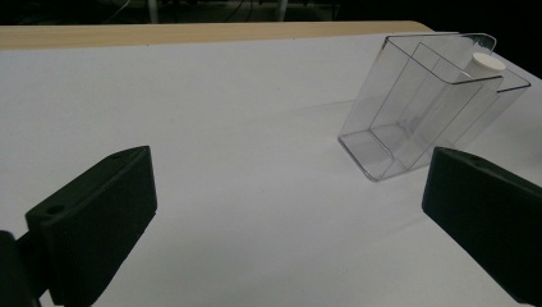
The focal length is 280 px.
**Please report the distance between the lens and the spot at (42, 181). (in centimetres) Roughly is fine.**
19 cm.

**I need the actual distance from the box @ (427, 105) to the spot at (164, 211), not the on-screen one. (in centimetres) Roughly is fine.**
19 cm.

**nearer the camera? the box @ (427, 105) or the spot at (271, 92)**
The box @ (427, 105).

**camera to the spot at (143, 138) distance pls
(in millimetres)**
228 mm.

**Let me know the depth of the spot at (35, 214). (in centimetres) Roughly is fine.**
5 cm.

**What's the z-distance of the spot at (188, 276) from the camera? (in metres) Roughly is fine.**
0.16 m.

